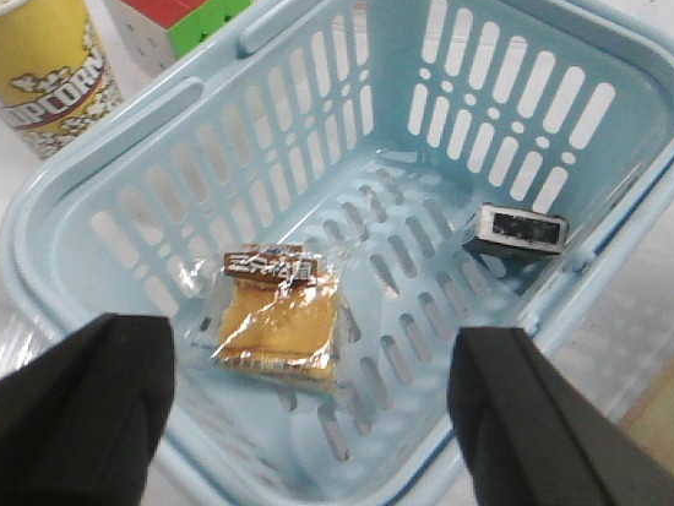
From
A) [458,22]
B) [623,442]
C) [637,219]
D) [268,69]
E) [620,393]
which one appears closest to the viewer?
[623,442]

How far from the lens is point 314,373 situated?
0.377 m

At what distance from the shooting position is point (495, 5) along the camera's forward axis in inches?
13.60

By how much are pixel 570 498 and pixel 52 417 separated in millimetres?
66

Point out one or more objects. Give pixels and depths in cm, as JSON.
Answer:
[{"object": "bread", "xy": [277, 320], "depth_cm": 38.7}, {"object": "black tissue pack", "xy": [522, 230], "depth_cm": 40.7}, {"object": "popcorn cup", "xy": [17, 49], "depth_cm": 38.1}]

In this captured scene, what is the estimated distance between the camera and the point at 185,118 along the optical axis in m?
0.316

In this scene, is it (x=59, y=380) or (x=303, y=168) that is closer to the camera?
(x=59, y=380)

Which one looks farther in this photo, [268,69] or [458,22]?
[458,22]

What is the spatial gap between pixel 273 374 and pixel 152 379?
29.6 cm

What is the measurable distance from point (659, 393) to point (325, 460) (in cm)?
22.5

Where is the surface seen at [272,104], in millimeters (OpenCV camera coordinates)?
(-40, -92, 367)

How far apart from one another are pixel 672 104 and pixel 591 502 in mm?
283

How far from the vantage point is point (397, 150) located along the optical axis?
1.637 feet

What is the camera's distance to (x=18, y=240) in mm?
262

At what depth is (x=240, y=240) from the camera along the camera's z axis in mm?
432

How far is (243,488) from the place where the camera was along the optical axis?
21.9cm

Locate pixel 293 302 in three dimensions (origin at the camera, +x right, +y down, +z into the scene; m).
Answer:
(-0.028, 0.032, 0.392)

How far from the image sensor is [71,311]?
9.72 inches
